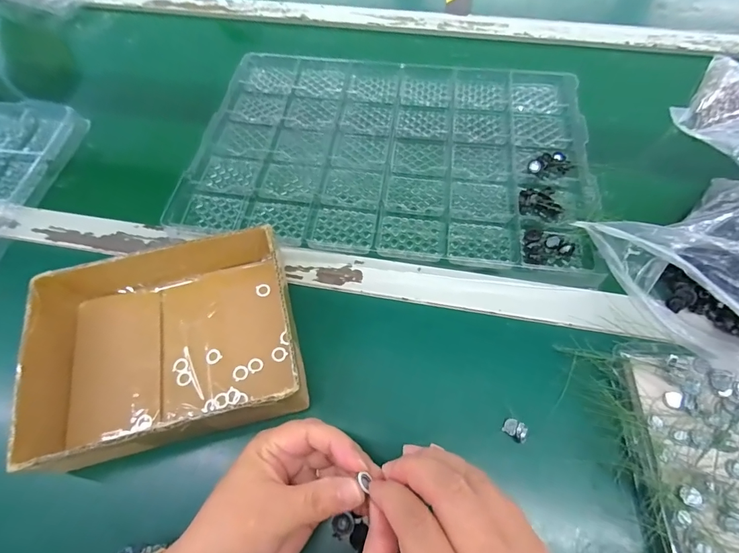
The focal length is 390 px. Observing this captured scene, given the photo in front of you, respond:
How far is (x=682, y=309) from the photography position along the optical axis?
0.349 metres

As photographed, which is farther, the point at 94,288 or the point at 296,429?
the point at 94,288

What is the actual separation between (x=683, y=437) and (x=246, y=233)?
0.383 m

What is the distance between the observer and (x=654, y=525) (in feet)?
0.870

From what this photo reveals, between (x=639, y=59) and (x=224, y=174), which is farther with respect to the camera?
(x=639, y=59)

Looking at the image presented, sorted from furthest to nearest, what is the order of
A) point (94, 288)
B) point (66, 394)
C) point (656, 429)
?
point (94, 288)
point (66, 394)
point (656, 429)

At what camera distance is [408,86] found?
1.719 feet

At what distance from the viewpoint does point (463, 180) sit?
17.34 inches

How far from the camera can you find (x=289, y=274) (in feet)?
1.260

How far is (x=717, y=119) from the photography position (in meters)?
0.452

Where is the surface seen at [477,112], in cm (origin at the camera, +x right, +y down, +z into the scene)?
(14.1, -21.5, 50.4)

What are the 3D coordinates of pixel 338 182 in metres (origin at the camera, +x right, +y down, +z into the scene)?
(-0.035, -0.107, 0.438)

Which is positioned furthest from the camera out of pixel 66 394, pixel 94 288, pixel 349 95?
pixel 349 95

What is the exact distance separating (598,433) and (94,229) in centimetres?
52.4

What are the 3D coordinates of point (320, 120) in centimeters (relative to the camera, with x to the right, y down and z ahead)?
(-6.3, -20.1, 49.5)

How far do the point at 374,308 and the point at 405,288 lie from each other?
0.120 ft

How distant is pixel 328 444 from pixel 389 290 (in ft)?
0.591

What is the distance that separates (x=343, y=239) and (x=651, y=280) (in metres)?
0.298

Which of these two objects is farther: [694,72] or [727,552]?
[694,72]

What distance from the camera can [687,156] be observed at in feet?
1.542

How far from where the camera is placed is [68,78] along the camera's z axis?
1.349m

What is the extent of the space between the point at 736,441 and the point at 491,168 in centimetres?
32.5

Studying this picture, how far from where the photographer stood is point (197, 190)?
1.414 ft
